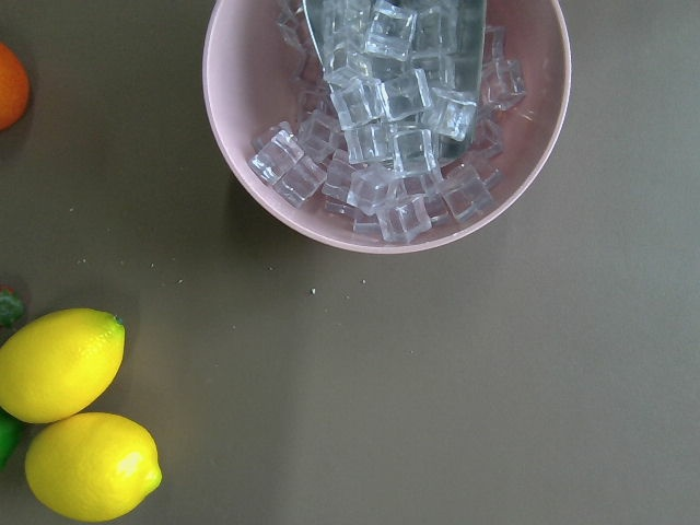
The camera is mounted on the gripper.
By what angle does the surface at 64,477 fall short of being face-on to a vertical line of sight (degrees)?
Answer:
~12 deg
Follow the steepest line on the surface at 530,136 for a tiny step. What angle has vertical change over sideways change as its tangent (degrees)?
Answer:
~79 deg
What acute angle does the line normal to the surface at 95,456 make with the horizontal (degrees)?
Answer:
~56 deg
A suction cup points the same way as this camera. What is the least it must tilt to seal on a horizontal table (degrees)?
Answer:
~2 deg
